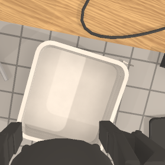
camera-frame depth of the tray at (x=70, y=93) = 0.33 metres.
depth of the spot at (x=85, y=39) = 0.32 metres.
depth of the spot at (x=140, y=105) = 0.36 metres.
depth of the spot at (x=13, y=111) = 0.31 metres.
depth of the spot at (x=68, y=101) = 0.33 metres.
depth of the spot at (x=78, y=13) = 0.32 metres.
